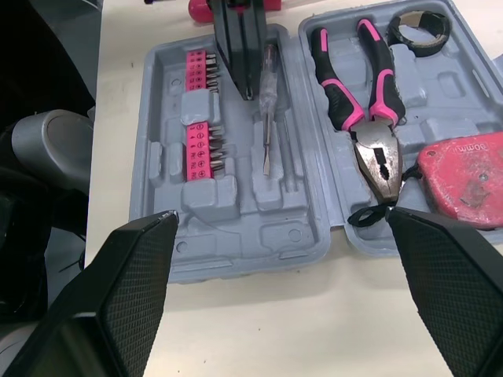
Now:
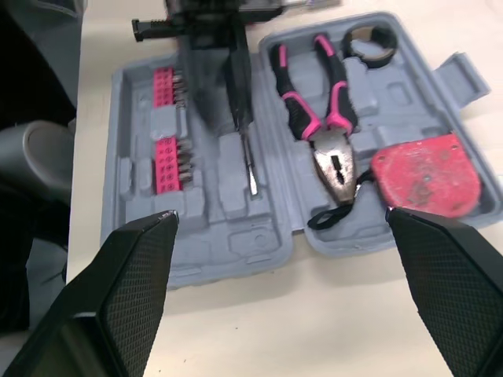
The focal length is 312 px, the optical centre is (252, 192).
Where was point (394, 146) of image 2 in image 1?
[446, 141]
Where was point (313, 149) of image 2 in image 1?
[354, 141]
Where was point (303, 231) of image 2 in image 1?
[343, 227]
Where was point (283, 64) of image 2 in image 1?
[324, 49]
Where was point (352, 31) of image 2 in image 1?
[401, 15]
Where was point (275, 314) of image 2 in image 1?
[308, 314]
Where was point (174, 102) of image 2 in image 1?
[206, 86]
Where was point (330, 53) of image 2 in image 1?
[376, 38]
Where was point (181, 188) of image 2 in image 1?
[212, 176]
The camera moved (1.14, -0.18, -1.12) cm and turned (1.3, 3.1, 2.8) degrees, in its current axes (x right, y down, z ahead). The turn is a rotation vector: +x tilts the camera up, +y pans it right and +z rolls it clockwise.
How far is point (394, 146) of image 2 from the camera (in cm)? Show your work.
Same point in image 1: (446, 141)
Lens distortion: small
With the camera's turn undone = (446, 141) rotated by (-1.3, -3.1, -2.8) degrees = (420, 141)
Shift in x = 420 - 394 = 26 px
Pixels from centre = 420 - 252 = 168 px
Depth = (focal length * move right - pixels from centre * move ahead) / shift = (312 * 1.14 - 168 * (-1.12)) / 26 = (355.68 - (-188.16)) / 26 = 543.84 / 26 = 20.9 cm
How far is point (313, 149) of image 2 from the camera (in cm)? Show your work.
Same point in image 1: (354, 141)
Lens distortion: small
With the camera's turn undone = (354, 141) rotated by (-1.3, -3.1, -2.8) degrees = (333, 145)
Shift in x = 333 - 313 = 20 px
Pixels from centre = 333 - 252 = 81 px
Depth = (focal length * move right - pixels from centre * move ahead) / shift = (312 * 1.14 - 81 * (-1.12)) / 20 = (355.68 - (-90.72)) / 20 = 446.4 / 20 = 22.3 cm
